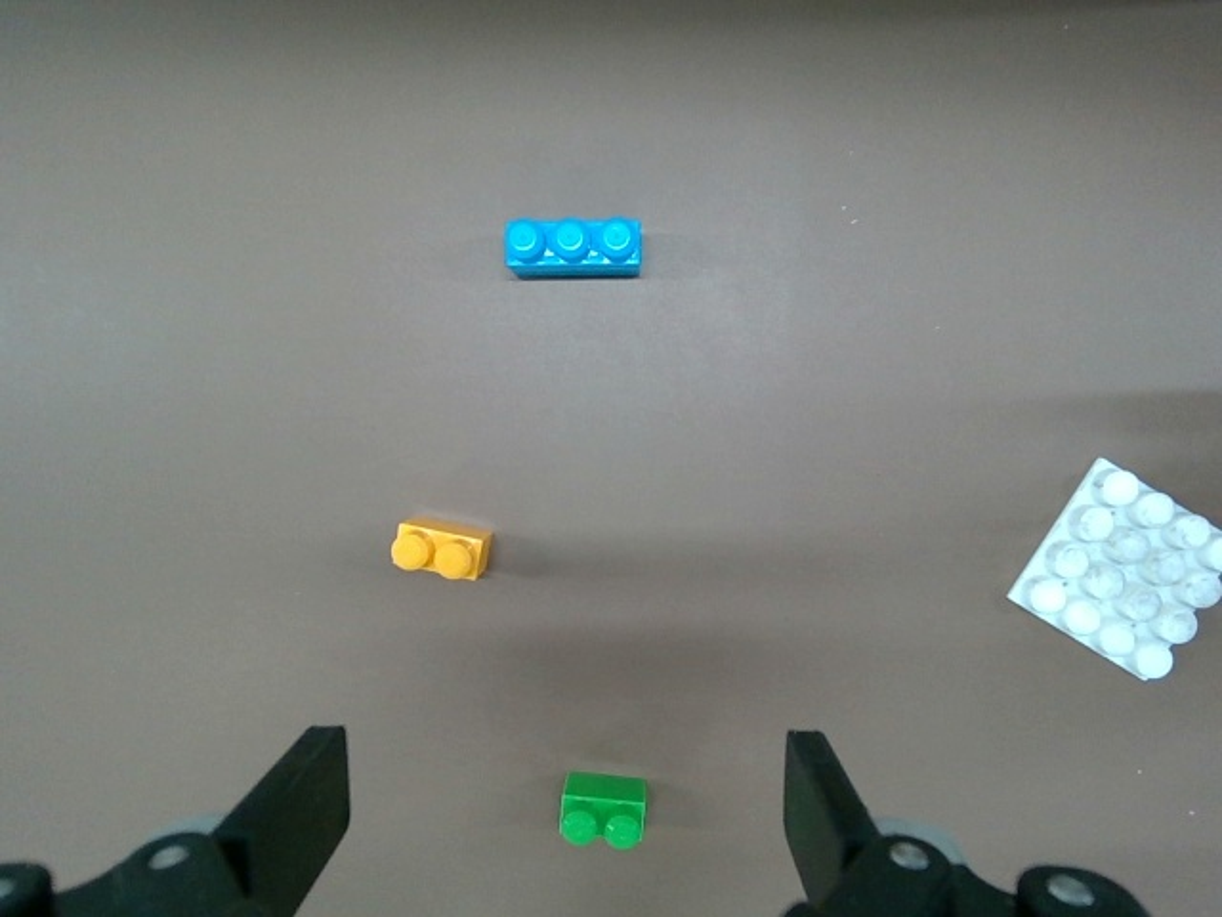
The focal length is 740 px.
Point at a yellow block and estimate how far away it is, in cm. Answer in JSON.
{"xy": [451, 549], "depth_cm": 52.5}
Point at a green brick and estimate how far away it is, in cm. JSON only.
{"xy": [600, 803], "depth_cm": 54.9}
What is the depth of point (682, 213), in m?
0.550
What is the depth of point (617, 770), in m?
0.587
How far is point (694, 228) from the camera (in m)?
0.551
